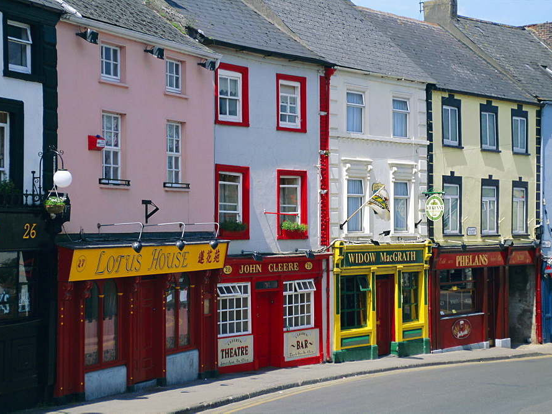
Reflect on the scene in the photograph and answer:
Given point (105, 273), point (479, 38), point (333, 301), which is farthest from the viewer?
point (479, 38)

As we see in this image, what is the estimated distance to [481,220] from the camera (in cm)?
2916

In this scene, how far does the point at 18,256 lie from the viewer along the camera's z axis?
15.1 m

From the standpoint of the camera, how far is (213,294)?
20.2 meters

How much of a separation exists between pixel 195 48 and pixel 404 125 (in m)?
9.64

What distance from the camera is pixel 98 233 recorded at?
16816mm

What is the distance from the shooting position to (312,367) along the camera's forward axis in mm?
22363

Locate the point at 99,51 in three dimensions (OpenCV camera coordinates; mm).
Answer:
(-3912, -3458, 17081)

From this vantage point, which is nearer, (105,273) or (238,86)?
(105,273)

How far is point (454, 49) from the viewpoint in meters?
31.7

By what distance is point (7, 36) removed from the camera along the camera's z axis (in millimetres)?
14920

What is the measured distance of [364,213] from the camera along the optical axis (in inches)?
986

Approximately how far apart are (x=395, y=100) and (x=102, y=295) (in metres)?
13.3

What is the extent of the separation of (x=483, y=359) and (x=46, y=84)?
56.9 feet

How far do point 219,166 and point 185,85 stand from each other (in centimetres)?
244

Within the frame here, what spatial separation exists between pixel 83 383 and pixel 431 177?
1525 centimetres

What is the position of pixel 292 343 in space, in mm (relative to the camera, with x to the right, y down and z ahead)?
(471, 3992, 22588)

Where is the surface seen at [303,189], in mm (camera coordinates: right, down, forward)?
(832, -537, 23047)

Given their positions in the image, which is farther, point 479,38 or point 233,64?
point 479,38

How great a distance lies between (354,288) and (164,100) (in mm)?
9476

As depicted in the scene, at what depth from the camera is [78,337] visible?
1617 cm

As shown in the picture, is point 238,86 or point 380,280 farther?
point 380,280

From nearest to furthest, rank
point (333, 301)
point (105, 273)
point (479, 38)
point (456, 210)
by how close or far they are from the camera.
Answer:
point (105, 273), point (333, 301), point (456, 210), point (479, 38)
